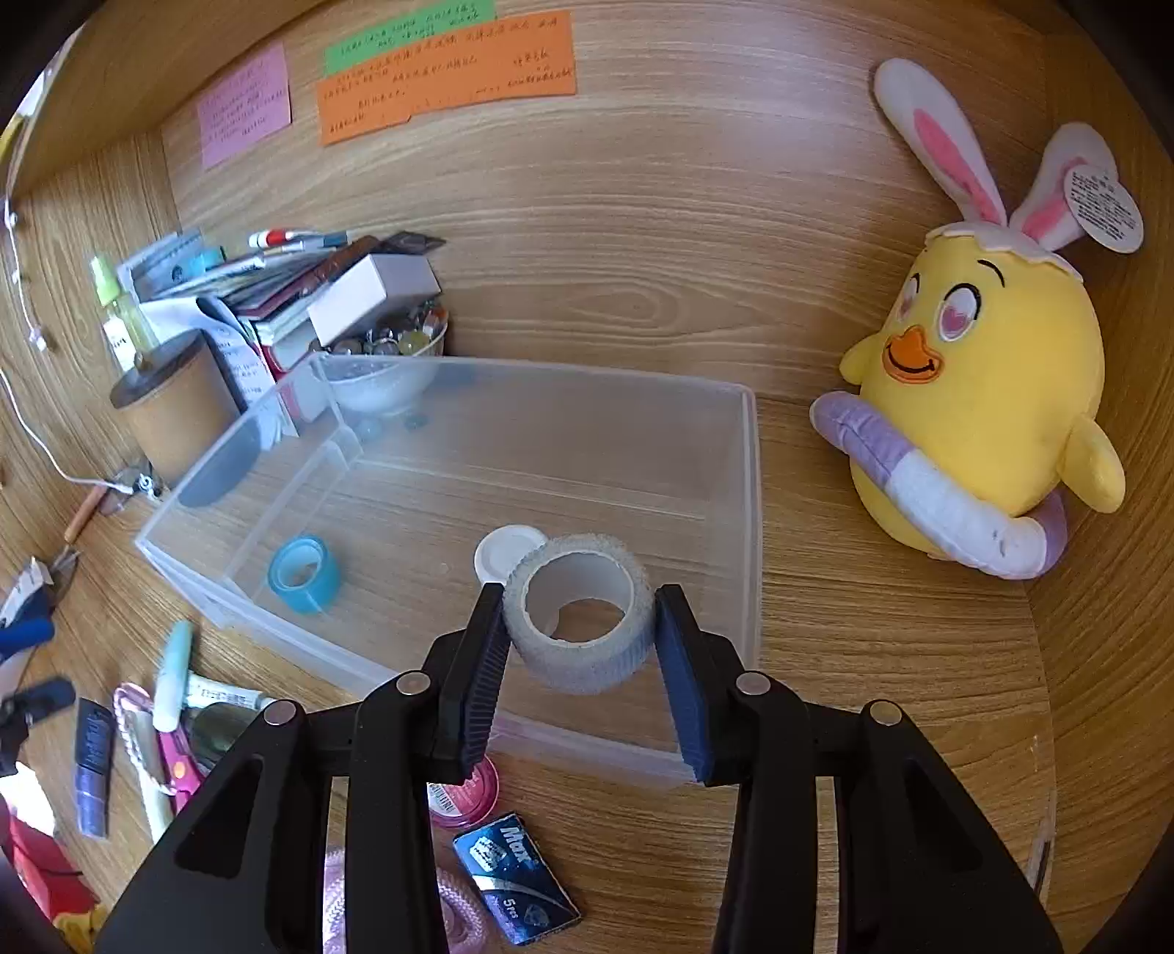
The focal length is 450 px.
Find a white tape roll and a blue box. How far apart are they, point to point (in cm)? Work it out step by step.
White tape roll: pixel (564, 571), depth ≈ 12.4 cm
Blue box: pixel (499, 856), depth ≈ 11.8 cm
Gap across the image ≈ 10.9 cm
Depth gap = 12.4 − 11.8 = 0.6 cm
Straight-line distance = √(gap across the image² + depth gap²) = √(10.9² + 0.6²) = 10.9 cm
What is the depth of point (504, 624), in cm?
11.0
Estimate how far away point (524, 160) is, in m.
0.24
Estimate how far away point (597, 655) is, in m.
0.10
